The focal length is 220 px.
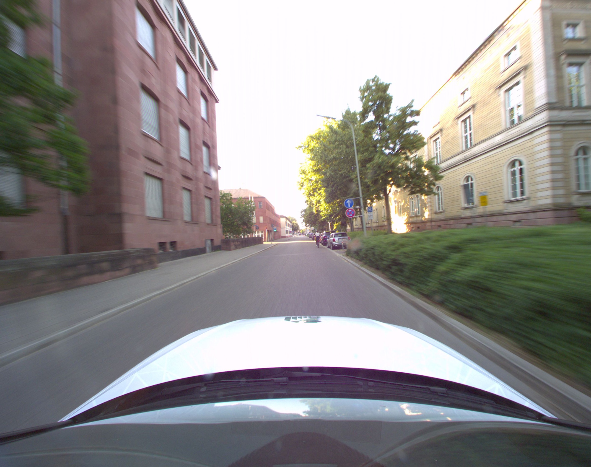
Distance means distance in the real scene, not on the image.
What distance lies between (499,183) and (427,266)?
72.9 ft

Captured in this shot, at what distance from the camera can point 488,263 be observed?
3.57 m

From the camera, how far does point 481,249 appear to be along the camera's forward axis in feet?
14.0

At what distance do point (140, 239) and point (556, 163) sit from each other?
89.8ft

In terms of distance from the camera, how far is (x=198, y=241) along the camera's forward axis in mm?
16355

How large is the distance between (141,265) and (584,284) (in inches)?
468

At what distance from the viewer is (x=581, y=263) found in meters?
2.66

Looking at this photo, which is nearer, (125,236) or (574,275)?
(574,275)

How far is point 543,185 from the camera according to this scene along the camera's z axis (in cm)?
1659

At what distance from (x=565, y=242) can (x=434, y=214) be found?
30.6 m

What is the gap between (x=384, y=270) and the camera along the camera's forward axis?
7.37 meters

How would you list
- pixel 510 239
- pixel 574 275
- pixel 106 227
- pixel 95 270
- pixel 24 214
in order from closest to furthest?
1. pixel 574 275
2. pixel 510 239
3. pixel 24 214
4. pixel 95 270
5. pixel 106 227

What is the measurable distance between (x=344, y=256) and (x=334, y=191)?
1143 centimetres

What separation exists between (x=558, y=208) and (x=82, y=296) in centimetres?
2648

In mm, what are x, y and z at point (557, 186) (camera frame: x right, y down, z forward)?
(18728, -3251, 16086)

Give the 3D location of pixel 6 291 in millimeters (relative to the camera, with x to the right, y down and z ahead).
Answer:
(-6696, 1338, 5053)

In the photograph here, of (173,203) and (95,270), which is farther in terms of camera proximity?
(173,203)

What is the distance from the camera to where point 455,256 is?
451cm

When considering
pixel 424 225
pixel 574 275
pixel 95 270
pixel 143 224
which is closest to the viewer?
pixel 574 275

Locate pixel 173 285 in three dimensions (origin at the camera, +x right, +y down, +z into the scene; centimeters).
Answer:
(-408, 170, 715)

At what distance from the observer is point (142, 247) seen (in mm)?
10735

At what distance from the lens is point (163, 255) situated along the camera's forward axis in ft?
39.7

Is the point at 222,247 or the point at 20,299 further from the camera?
the point at 222,247
